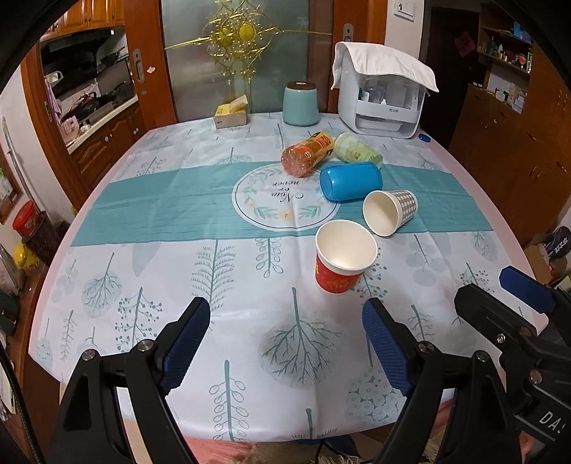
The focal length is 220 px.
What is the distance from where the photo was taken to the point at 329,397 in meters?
0.187

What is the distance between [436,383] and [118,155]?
192.5cm

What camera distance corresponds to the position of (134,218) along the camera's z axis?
1.205 feet

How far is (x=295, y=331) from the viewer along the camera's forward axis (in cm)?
24.1

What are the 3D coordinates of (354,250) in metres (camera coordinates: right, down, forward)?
(0.078, 0.021, 0.241)

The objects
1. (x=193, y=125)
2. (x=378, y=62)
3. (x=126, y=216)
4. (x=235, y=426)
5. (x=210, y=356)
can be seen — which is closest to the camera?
(x=235, y=426)

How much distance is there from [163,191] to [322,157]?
0.350 meters

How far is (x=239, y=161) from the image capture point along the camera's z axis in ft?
1.602

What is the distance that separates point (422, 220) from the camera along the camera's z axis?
36.9cm

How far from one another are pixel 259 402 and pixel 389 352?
0.186 m

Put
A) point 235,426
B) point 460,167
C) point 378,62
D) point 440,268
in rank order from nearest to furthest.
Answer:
point 235,426
point 440,268
point 378,62
point 460,167

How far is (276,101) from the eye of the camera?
74.9 cm

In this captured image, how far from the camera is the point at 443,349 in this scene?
21.0cm

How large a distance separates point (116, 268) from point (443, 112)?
2.558 m

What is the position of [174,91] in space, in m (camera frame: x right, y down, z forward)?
(-0.415, -0.537, 0.642)

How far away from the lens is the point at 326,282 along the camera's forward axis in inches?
9.99

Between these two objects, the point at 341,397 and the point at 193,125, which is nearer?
the point at 341,397

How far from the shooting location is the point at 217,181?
1.435 ft

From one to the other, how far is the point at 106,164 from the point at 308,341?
67.14 inches

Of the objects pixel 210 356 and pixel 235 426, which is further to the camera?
pixel 210 356

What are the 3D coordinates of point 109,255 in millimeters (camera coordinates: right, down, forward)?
(-318, 38, 307)

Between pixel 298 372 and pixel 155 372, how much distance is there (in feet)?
0.632

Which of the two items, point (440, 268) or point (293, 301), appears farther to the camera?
point (440, 268)
